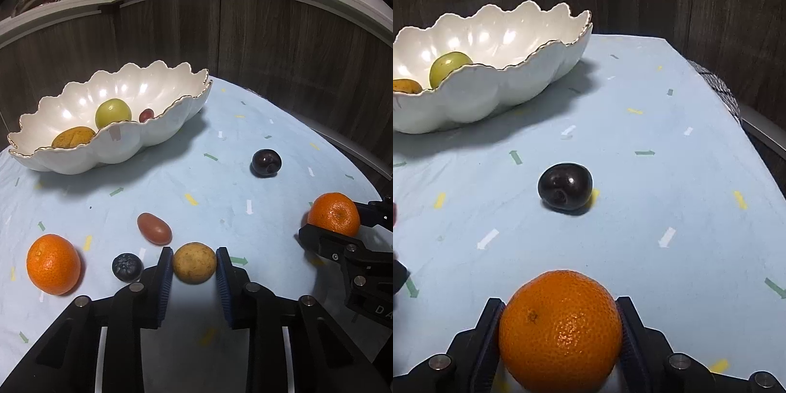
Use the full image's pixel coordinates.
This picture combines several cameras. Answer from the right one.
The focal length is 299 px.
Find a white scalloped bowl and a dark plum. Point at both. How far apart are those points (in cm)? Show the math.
White scalloped bowl: at (466, 103), depth ≈ 18.6 cm
Dark plum: at (565, 187), depth ≈ 15.3 cm
Offset across the image ≈ 9.4 cm
Depth offset = 18.6 − 15.3 = 3.3 cm
Total distance = √(offset across the image² + depth offset²) = √(9.4² + 3.3²) = 10.0 cm
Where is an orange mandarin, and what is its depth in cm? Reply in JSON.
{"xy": [561, 331], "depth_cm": 8.6}
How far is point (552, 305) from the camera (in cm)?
9.2
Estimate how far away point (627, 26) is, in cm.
45.0
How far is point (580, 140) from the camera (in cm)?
20.9
